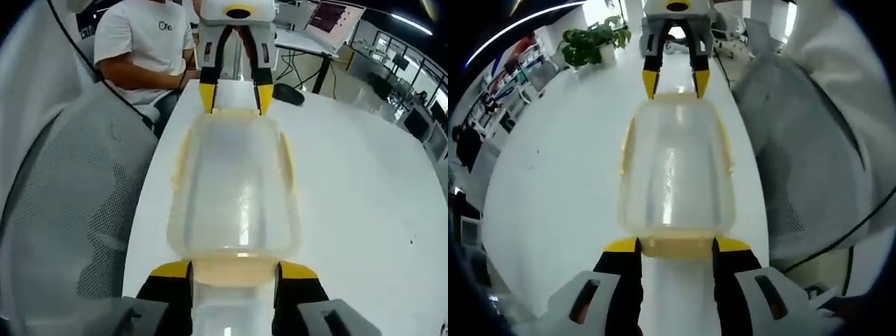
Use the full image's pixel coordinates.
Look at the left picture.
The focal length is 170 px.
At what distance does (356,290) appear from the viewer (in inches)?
6.30

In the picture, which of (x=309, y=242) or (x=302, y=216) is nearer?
(x=309, y=242)

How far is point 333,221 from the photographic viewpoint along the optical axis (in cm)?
23.4

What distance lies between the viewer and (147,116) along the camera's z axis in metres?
0.501

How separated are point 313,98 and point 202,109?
341 millimetres

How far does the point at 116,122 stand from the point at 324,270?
415mm

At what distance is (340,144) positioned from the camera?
34.0cm

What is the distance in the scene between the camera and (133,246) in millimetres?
205

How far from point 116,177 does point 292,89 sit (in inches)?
18.32

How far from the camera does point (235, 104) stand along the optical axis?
401 millimetres

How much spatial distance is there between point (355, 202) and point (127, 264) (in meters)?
0.402

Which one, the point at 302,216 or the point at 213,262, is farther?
the point at 302,216

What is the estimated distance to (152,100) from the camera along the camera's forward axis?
592mm

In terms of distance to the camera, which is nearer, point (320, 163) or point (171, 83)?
point (320, 163)

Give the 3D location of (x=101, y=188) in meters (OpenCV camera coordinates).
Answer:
(-0.190, 0.028, 0.216)

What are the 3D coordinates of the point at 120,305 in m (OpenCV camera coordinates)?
(-0.044, 0.056, 0.044)

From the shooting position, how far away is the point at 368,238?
210 millimetres
